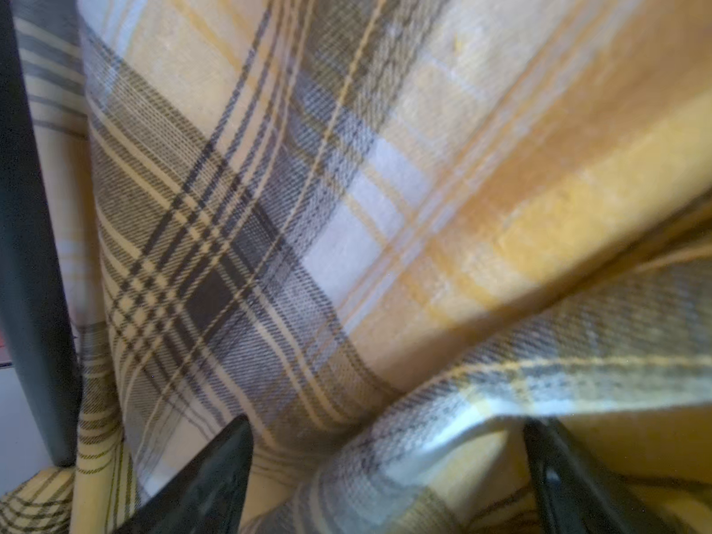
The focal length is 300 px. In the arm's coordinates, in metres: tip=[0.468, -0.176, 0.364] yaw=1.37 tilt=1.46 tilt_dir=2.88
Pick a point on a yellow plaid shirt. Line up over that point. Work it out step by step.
Yellow plaid shirt: pixel (272, 232)
Spot straight below the gripper: (377, 432)
Offset right in the image ≈ -0.053 m
Offset up in the image ≈ 0.033 m
Image right, in the arm's axes = (cos(yaw), sin(yaw)) = (cos(1.37), sin(1.37)) = (0.199, 0.980)
Image up, in the arm's axes = (-sin(yaw), cos(yaw)) = (-0.980, 0.199)
Move = offset right * image right + offset up * image up = -0.053 * (0.199, 0.980) + 0.033 * (-0.980, 0.199) = (-0.043, -0.045) m
Target = tip + move = (0.468, -0.176) + (-0.043, -0.045) = (0.425, -0.221) m
Distance to move = sqrt((-0.043)^2 + (-0.045)^2) = 0.062 m
Lined up to begin with (within 0.02 m)? 0.062 >= 0.02, so no
